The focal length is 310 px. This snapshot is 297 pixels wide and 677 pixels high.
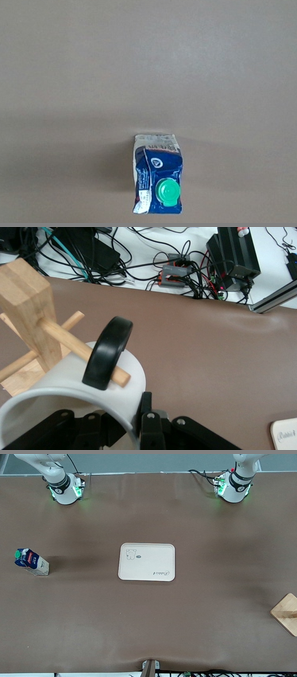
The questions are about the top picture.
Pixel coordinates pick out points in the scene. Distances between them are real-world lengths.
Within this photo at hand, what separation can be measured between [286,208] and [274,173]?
3.10 inches

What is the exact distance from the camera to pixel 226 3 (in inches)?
22.38

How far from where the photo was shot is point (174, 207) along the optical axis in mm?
408

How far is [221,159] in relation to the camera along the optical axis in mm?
599

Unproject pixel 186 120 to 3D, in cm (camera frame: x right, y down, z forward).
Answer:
(7.2, 1.7, 59.0)

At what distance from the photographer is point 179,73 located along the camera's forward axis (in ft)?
1.90

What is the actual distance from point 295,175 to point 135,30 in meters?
0.42

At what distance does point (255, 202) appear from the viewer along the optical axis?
2.000 ft

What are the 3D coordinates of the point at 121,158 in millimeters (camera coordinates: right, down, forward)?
(-52, 91, 596)

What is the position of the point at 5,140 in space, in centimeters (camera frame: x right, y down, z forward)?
(-27.4, 5.6, 58.7)

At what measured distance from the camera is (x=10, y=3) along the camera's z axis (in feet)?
1.84

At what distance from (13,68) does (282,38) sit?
0.50m

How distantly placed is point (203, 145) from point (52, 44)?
0.34 meters

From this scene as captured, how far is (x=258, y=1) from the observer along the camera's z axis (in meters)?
0.57

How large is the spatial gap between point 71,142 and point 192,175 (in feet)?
0.81

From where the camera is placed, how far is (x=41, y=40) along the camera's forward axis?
57.0 cm

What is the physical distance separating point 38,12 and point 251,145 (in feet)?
1.54

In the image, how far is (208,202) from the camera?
60.8 centimetres
